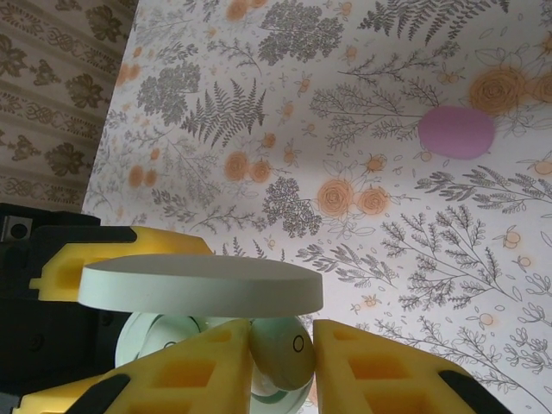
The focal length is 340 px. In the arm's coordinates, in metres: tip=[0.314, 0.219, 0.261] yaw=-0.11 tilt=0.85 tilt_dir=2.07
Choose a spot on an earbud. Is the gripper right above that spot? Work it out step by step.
Earbud: pixel (278, 346)
Spot straight below the gripper: (282, 335)
Gap right in the image ≈ 0.005 m
Gap up in the image ≈ -0.001 m
Image right, in the arm's axes = (cos(yaw), sin(yaw)) = (cos(-0.11), sin(-0.11)) = (0.994, -0.110)
Image up, in the arm's axes = (-sin(yaw), cos(yaw)) = (0.110, 0.994)
Move = gap right × image right + gap up × image up = 0.005 × (0.994, -0.110) + (-0.001) × (0.110, 0.994) = (0.005, -0.002) m
New position = tip + move = (0.314, 0.219) + (0.005, -0.002) = (0.319, 0.217) m
Length of the move = √(0.005² + (-0.002)²) = 0.005 m
Lined up (within 0.02 m)? 0.005 < 0.02, so yes
